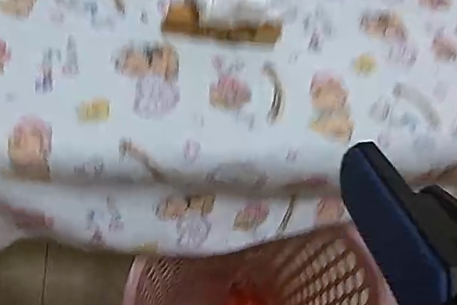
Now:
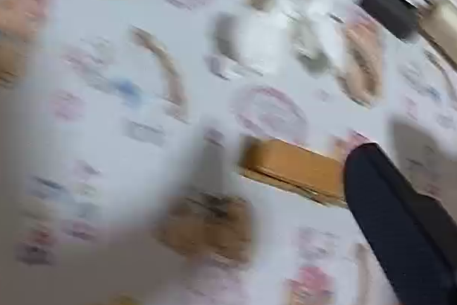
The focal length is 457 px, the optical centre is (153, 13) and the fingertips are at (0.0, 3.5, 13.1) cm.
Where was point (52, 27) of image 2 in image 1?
out of view
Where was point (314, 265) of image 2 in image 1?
[229, 76]
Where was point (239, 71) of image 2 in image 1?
out of view
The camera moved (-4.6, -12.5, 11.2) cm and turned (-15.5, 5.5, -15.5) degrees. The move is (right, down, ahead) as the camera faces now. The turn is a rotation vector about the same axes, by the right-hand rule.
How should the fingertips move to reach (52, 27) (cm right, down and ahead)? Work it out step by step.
Same point in image 1: out of view, so can't triangulate
Depth ≈ 17.3 cm
Right of the camera = (x - centre x) × depth / focal length = (52 - 153) × 17.3 / 457 = -3.8 cm
Down from the camera = (y - centre y) × depth / focal length = (27 - 13) × 17.3 / 457 = 0.5 cm
From the fingertips = (right, down, depth) - fingertips = (-3.8, 0.5, 17.3) - (0.0, 3.5, 13.1) = (-3.8, -3.0, 4.2) cm
Between the fingers? no
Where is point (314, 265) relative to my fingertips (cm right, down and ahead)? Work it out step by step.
Same point in image 1: (229, 76)
Lens distortion: too large to triangulate
Depth ≈ 15.1 cm
Right of the camera ≈ 6.3 cm
Down from the camera ≈ 9.8 cm
From the fingertips = (right, down, depth) - fingertips = (6.3, 9.8, 15.1) - (0.0, 3.5, 13.1) = (6.3, 6.3, 2.0) cm
Between the fingers? no
